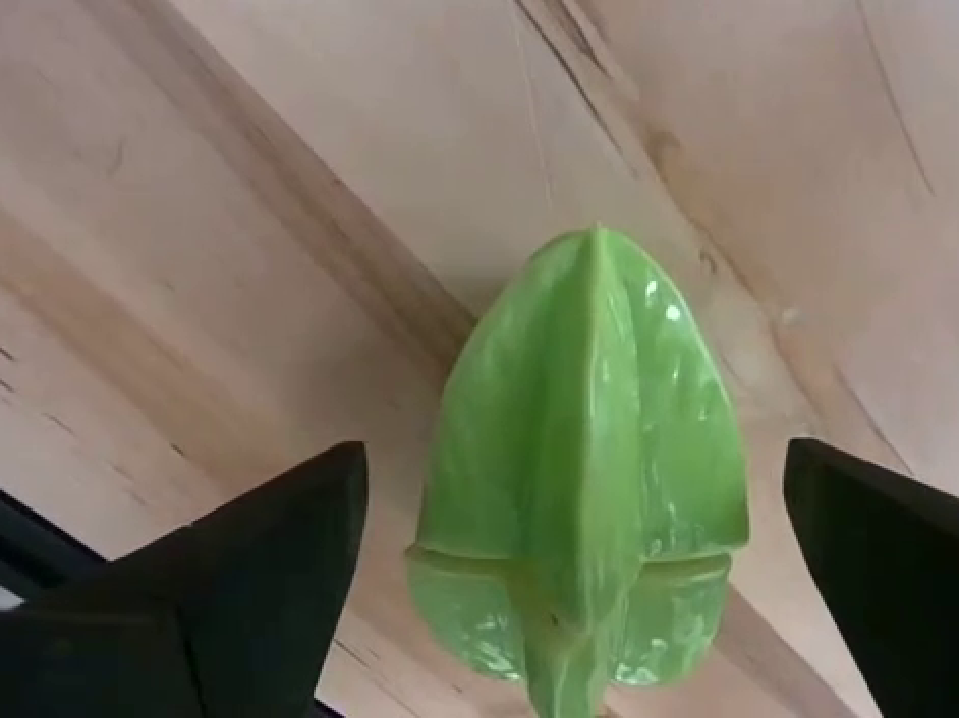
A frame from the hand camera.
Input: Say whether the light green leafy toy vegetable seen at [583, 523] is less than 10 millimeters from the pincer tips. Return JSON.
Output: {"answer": false}
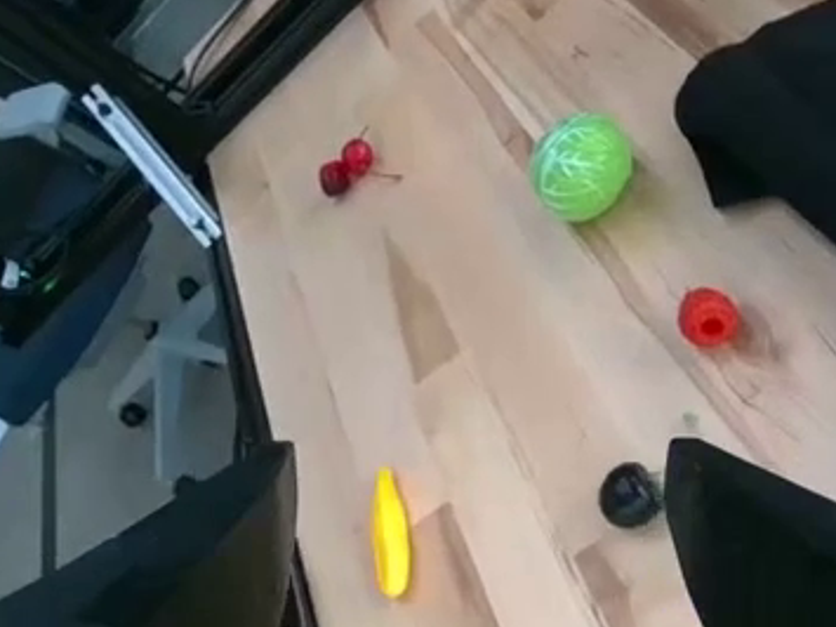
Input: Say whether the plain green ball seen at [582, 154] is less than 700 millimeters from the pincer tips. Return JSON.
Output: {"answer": true}
